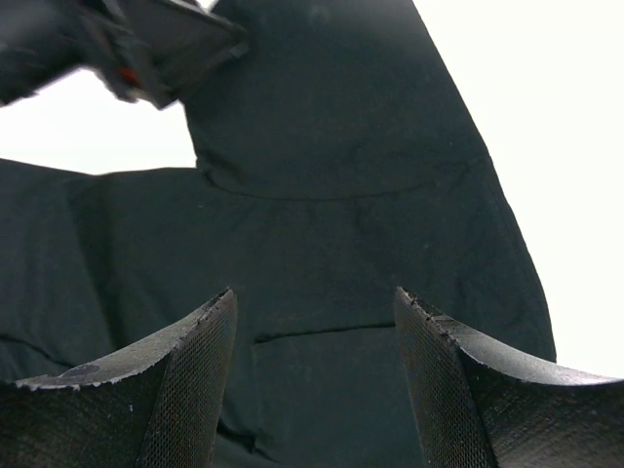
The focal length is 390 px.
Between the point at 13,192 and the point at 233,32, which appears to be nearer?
the point at 233,32

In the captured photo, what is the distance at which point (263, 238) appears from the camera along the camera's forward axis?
1.111ft

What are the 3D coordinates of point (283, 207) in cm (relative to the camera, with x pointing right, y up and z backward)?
(-3.1, 2.8, -32.8)

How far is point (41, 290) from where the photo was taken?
450 millimetres

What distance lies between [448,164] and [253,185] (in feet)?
0.53

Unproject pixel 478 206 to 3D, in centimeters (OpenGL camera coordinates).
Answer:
(11.5, 2.5, -27.7)

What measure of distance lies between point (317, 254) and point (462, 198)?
0.12 metres

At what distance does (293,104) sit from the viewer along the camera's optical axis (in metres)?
0.30

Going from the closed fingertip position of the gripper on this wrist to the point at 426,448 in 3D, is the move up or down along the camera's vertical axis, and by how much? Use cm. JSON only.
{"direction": "down", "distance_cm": 4.1}

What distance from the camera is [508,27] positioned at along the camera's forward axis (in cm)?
24.9

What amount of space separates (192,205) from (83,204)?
13.3 centimetres

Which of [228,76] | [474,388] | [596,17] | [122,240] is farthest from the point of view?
[122,240]

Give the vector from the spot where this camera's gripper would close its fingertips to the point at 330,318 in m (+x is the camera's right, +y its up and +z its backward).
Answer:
(0.010, -0.051, -0.188)

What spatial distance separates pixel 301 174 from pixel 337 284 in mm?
97

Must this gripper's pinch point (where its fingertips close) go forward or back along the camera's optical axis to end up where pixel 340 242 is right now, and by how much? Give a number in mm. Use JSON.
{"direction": "forward", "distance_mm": 168}

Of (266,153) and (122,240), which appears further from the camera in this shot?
(122,240)

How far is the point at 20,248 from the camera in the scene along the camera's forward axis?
1.465ft

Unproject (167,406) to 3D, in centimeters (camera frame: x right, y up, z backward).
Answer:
(-3.2, -3.5, -8.0)

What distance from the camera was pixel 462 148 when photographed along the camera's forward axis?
273 mm

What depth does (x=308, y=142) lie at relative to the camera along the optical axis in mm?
308

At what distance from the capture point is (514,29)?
0.814 ft

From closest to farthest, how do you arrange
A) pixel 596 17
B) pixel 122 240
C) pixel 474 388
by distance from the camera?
pixel 474 388
pixel 596 17
pixel 122 240

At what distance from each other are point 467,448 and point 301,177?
0.26 m

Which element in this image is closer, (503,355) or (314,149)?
(503,355)

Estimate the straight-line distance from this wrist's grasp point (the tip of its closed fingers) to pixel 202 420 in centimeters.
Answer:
6.3

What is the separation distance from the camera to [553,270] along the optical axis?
0.901 feet

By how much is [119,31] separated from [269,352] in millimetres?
279
